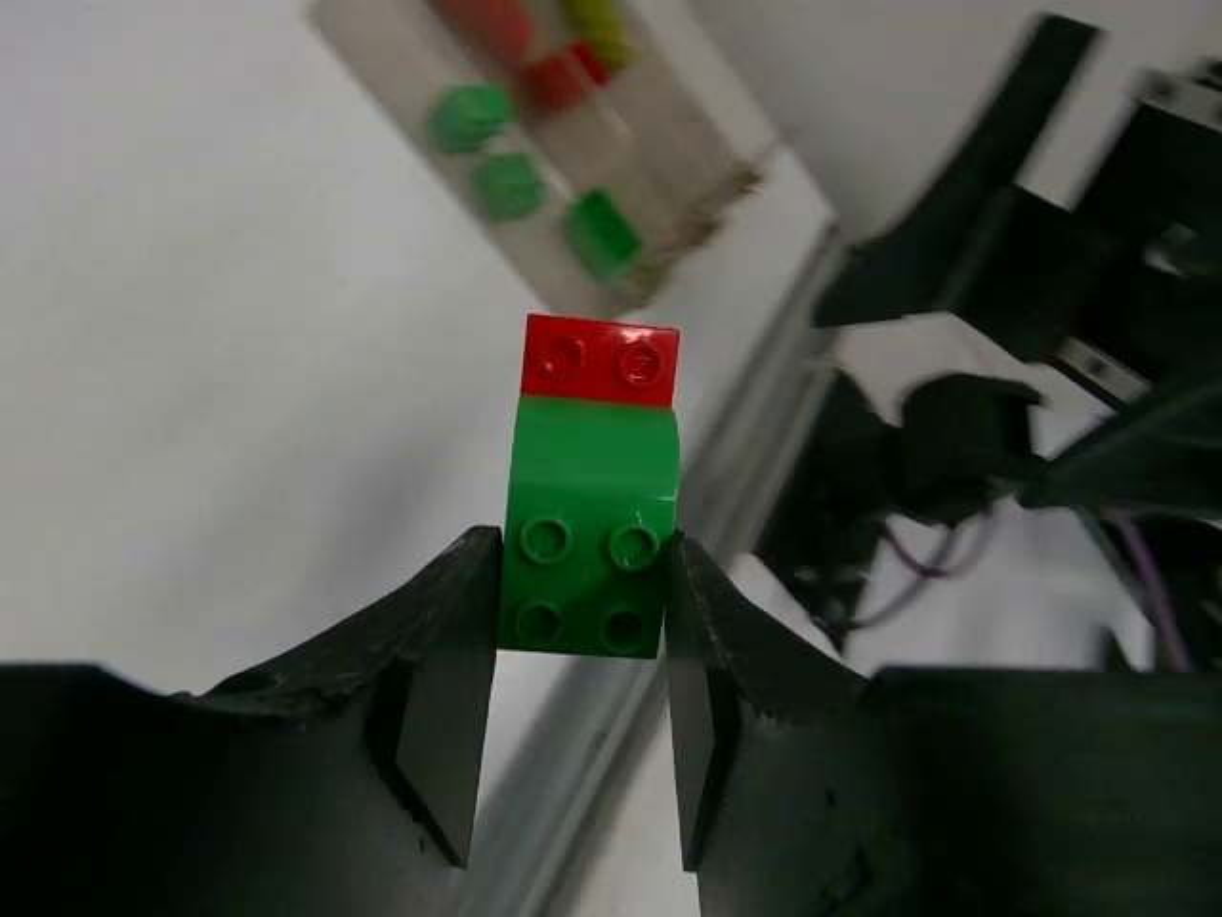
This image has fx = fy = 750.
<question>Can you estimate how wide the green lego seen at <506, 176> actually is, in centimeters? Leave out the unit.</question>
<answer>3.6</answer>
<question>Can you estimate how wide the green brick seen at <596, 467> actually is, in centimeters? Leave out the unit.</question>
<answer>3.1</answer>
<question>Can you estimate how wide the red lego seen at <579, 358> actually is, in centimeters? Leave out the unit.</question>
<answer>1.6</answer>
